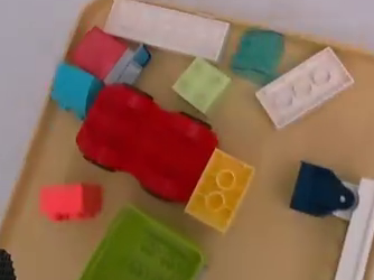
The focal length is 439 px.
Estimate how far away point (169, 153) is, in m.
0.306
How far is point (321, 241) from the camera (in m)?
0.303
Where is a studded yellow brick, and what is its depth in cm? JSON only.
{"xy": [220, 191], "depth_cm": 30.0}
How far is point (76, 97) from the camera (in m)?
0.320
